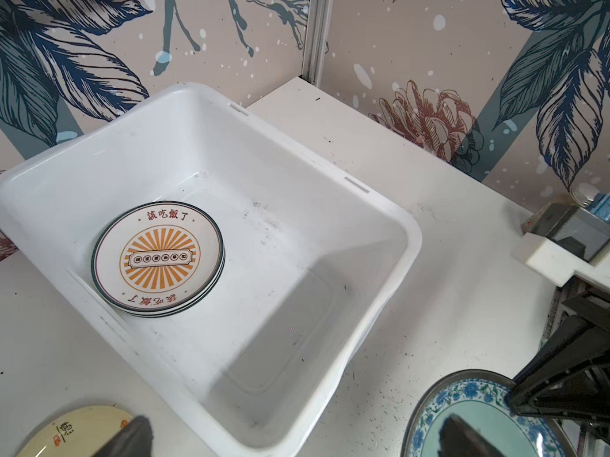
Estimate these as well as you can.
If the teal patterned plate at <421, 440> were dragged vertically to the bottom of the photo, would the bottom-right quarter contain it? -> yes
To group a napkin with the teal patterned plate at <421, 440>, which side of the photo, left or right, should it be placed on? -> right
